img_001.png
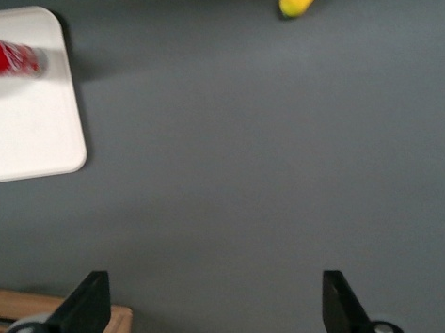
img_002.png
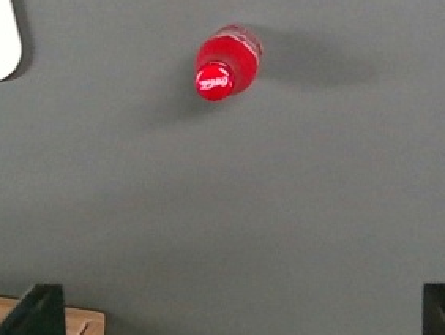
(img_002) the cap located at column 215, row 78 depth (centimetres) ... 43.0
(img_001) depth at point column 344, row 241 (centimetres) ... 66.2
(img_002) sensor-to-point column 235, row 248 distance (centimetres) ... 66.5
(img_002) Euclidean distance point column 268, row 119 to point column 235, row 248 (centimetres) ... 14.6
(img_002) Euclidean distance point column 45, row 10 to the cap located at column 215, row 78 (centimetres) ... 25.9
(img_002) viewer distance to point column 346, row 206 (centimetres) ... 64.0
